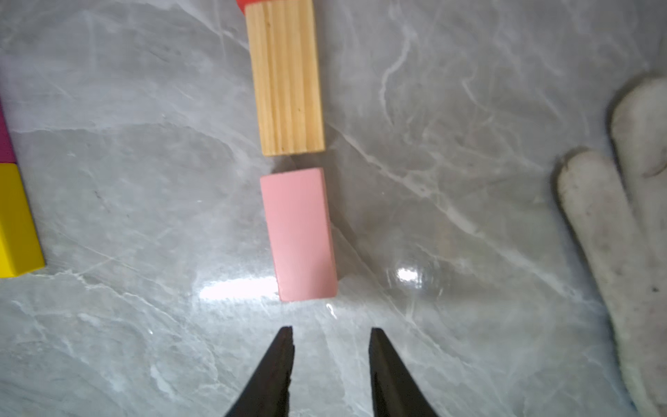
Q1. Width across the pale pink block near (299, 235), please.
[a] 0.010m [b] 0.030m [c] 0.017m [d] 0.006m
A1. b

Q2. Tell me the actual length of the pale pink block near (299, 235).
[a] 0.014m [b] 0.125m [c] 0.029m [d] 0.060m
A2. d

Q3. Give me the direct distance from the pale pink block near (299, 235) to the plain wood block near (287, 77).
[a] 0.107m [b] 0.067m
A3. b

